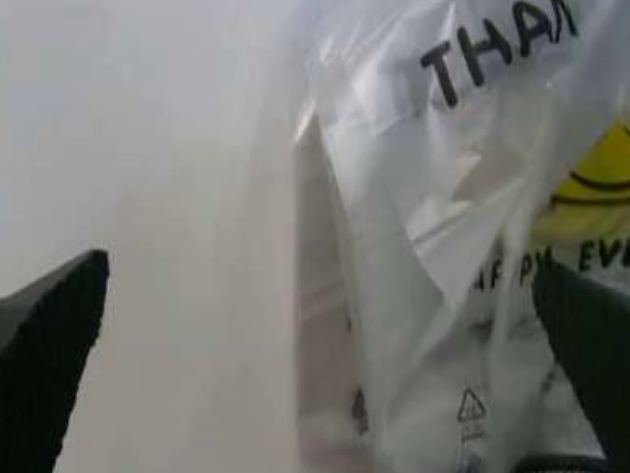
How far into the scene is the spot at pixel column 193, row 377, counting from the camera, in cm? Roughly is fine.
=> 42 cm
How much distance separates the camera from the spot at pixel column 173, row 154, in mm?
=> 389 mm
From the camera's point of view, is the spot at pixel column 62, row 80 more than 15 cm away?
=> yes
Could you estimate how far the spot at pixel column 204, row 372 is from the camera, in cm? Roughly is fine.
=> 43 cm
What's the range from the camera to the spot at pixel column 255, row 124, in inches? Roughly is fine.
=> 16 in
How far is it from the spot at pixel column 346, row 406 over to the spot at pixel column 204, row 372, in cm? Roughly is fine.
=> 12 cm
